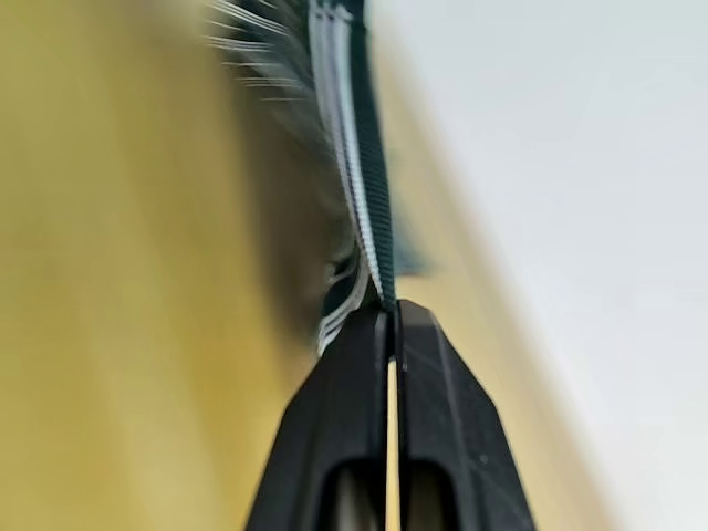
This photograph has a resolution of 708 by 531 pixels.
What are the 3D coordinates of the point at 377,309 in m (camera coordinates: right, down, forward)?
(0.004, 0.006, 0.082)

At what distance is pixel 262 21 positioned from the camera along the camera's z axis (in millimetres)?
214

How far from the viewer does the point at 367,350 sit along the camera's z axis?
70 mm

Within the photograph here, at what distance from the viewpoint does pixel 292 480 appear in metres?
0.055

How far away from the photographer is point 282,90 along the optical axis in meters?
0.214

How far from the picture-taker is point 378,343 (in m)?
0.072

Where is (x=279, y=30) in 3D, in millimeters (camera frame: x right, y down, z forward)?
(-51, -156, 205)

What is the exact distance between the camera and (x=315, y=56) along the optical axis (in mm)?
97

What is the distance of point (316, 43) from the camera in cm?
9.4

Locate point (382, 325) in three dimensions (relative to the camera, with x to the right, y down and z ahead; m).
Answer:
(0.005, 0.009, 0.077)

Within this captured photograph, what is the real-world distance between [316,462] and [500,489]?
3.0 centimetres

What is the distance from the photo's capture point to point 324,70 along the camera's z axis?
9.5 centimetres

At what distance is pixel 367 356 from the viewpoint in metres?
0.069
